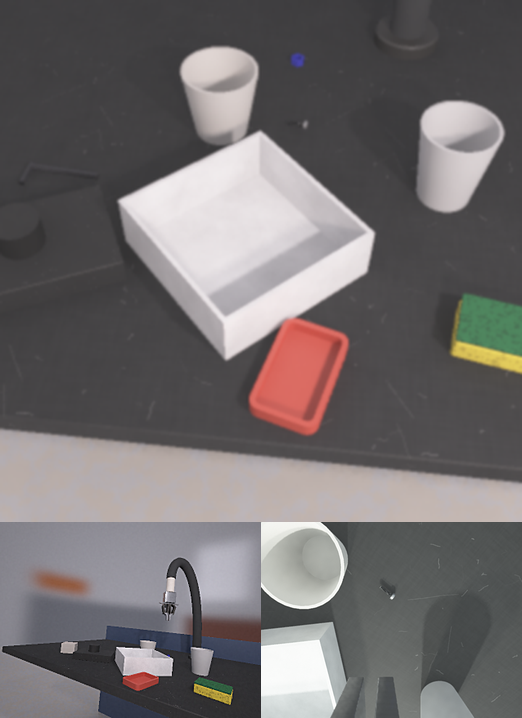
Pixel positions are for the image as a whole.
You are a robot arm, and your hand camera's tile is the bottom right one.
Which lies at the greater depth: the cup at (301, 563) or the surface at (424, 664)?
surface at (424, 664)
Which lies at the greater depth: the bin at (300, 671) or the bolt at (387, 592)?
bin
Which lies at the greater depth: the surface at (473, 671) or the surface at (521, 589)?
surface at (473, 671)
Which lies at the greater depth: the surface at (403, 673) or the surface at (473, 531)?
surface at (403, 673)
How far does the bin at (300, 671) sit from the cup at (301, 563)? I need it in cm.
17.5
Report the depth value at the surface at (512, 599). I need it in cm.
30.5
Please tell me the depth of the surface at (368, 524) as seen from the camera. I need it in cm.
27.2
